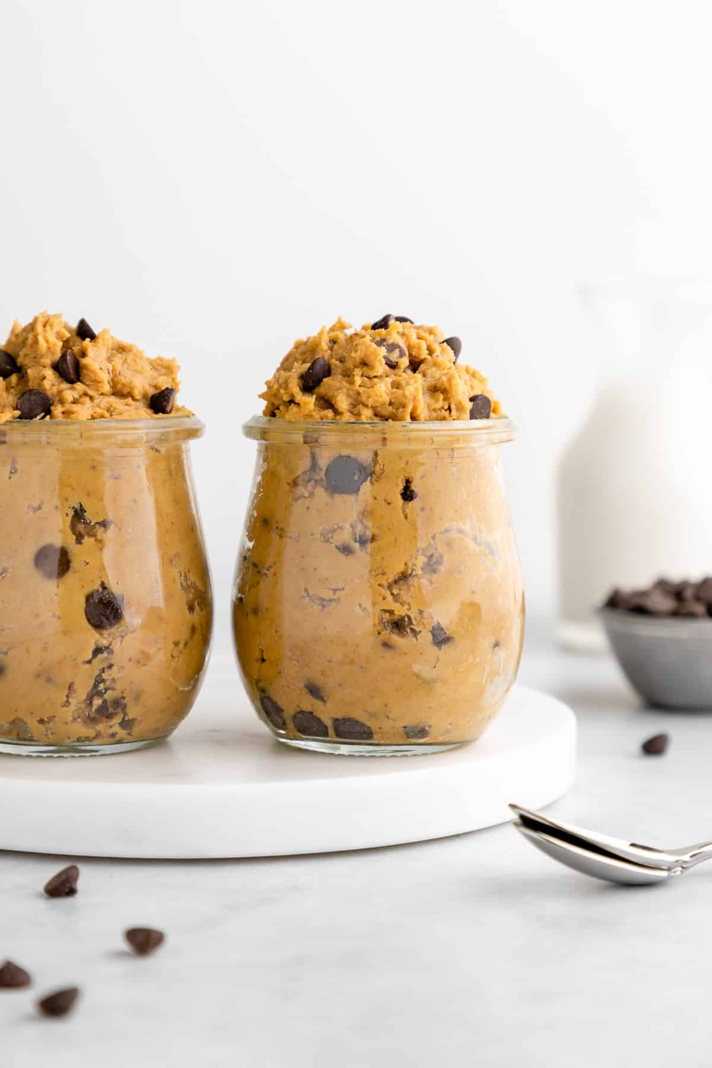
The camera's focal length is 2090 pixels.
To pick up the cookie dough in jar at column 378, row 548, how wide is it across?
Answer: Maybe 6.7 cm.
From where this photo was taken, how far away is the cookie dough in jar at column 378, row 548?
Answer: Around 50.4 cm.
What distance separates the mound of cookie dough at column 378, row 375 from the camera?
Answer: About 51.1 cm.
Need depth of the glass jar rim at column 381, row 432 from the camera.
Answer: 50.3 cm, roughly.
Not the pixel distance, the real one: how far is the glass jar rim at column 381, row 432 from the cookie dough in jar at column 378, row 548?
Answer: Roughly 2.8 cm in a straight line.
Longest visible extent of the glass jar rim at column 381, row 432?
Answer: 6.7 cm.
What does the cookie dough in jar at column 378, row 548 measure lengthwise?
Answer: It comes to about 10.7 cm.
